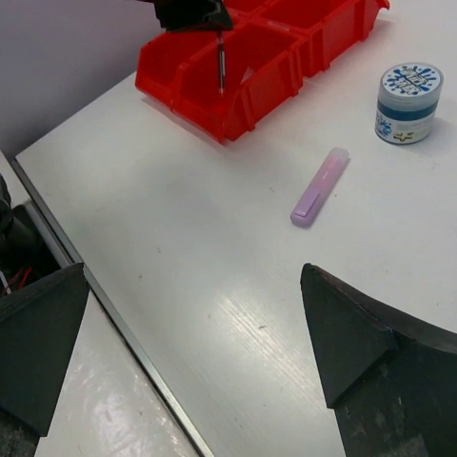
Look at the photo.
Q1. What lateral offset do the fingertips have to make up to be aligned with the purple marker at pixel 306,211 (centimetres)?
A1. 11.5cm right.

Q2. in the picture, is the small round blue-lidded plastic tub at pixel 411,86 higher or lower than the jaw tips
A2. Higher.

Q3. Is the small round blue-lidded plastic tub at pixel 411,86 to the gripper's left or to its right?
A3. Right.

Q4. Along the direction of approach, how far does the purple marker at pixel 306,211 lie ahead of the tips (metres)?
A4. Approximately 0.200m.

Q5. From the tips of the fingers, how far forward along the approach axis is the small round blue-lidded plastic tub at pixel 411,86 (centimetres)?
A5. Approximately 29.9cm.

